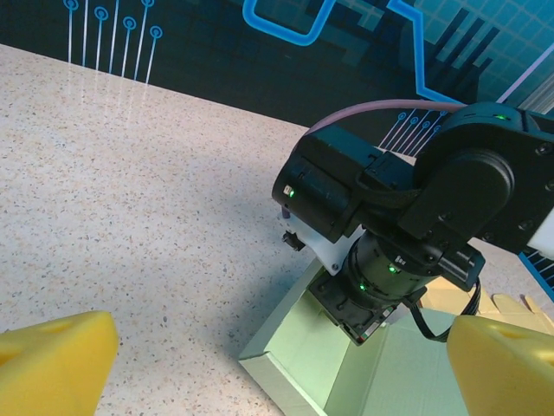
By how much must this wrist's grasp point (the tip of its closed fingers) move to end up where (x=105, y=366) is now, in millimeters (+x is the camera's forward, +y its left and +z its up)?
(-3, 47, -8)

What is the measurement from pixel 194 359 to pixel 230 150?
31.9 centimetres

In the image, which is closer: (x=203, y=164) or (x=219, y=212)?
(x=219, y=212)

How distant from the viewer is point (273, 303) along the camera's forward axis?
0.370 m

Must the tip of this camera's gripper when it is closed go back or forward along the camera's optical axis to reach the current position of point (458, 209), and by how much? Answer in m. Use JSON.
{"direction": "forward", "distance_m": 0.071}

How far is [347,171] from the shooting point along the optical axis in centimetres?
21.9

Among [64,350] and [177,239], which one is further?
[177,239]

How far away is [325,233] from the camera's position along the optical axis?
23.6 centimetres

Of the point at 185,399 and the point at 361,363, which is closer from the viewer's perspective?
the point at 185,399

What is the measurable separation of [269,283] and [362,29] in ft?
1.477

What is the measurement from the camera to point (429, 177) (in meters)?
0.173

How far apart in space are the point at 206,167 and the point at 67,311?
9.96 inches

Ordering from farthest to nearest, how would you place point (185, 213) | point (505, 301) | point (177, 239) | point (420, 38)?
point (420, 38)
point (505, 301)
point (185, 213)
point (177, 239)

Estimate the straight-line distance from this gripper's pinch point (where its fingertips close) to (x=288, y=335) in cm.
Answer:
21.9

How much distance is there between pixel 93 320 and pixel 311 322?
264mm

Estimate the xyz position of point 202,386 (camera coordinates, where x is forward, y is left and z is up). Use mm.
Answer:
(285, 64, -152)

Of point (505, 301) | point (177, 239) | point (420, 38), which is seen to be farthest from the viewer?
point (420, 38)

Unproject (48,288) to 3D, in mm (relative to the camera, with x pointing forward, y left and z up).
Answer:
(285, 195, -69)

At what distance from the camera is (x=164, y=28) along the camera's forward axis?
498 mm

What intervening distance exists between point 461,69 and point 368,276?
605mm

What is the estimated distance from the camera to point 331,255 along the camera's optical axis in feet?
0.965

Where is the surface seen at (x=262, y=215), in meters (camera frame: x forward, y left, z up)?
(0.457, 0.019, -0.011)

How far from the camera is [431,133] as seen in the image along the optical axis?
2.532ft

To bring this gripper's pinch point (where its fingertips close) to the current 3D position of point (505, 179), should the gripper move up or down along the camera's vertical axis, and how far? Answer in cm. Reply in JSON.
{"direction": "up", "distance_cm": 4.7}

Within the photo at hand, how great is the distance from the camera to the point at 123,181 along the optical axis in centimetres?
39.6

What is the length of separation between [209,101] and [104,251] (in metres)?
0.353

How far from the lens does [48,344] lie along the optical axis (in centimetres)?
7.1
